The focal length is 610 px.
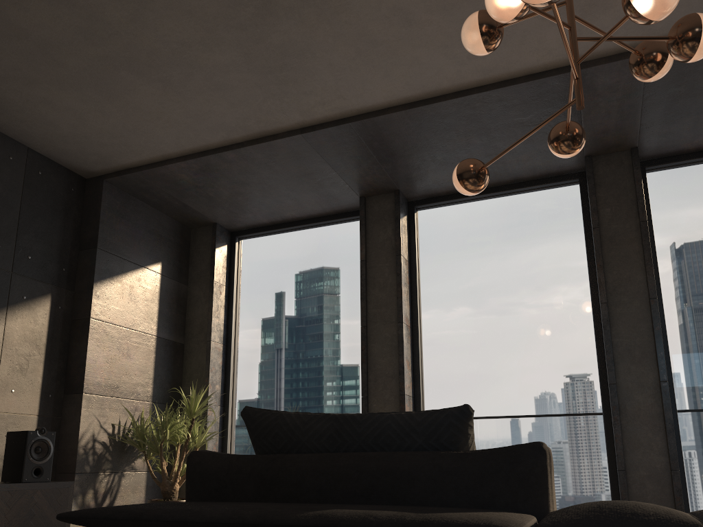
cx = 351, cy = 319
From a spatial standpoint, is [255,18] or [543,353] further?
[543,353]

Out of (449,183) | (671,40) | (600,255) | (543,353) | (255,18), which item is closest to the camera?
(671,40)

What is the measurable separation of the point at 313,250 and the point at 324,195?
2.08 feet

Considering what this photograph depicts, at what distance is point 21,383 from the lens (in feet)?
14.5

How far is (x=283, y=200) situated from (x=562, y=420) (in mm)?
3054

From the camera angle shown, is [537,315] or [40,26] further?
[537,315]

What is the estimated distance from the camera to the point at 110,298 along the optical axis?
507cm

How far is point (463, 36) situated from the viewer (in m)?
2.75

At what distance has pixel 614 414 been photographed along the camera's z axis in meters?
4.30

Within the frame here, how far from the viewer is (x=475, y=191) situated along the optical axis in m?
3.13

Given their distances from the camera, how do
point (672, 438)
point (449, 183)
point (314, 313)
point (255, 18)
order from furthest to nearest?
point (314, 313), point (449, 183), point (672, 438), point (255, 18)

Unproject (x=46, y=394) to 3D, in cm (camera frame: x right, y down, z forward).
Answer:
(-233, 58, 462)

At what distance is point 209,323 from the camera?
5.82 m

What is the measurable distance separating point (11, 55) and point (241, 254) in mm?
2886

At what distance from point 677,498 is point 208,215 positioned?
4567 mm

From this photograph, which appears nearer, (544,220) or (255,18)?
(255,18)

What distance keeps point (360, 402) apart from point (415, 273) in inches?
49.0

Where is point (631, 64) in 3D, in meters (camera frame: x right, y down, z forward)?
(1.32, -1.20, 2.86)

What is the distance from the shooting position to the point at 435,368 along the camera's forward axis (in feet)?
17.0

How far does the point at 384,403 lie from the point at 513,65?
2.69 m

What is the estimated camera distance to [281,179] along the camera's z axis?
5.14 m

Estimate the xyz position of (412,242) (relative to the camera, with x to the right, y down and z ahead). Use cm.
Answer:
(55, -69, 547)

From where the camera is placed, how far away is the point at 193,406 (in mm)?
4980
